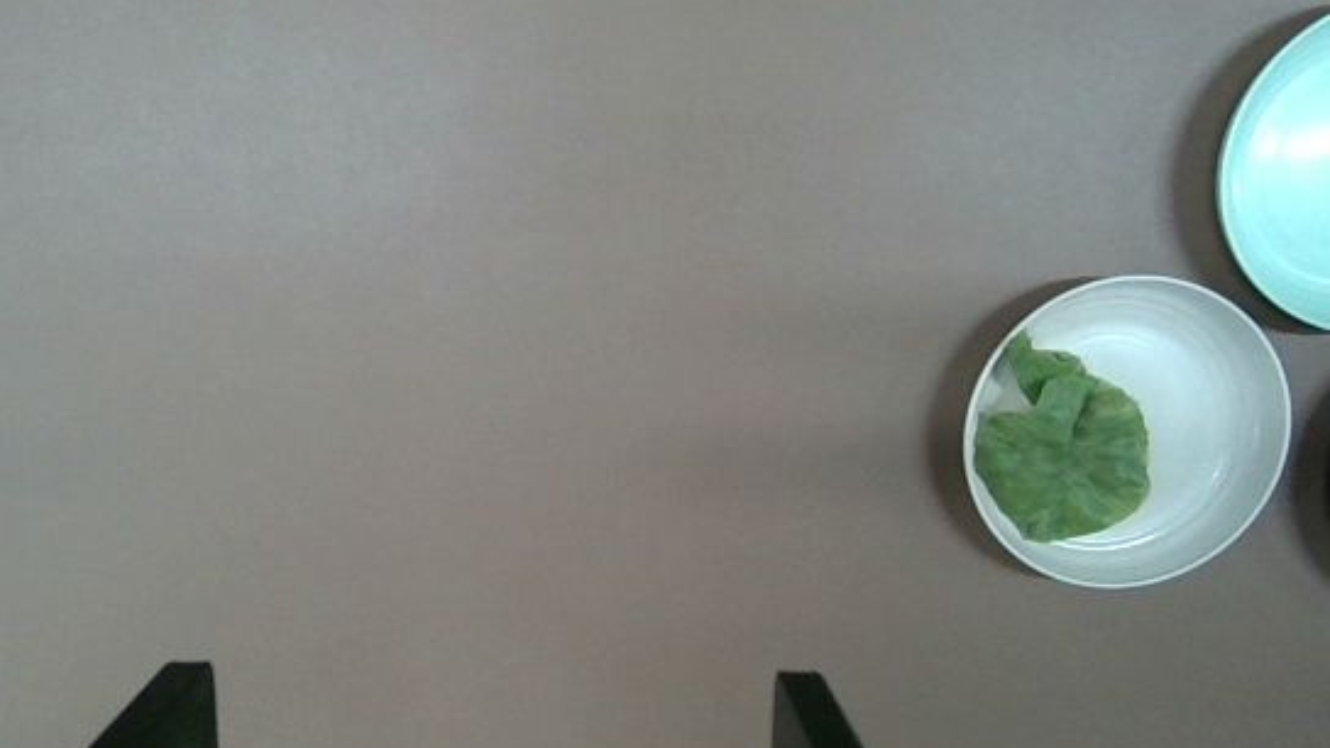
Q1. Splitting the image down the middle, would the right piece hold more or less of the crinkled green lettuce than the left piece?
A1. more

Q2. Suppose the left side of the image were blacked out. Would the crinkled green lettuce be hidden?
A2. no

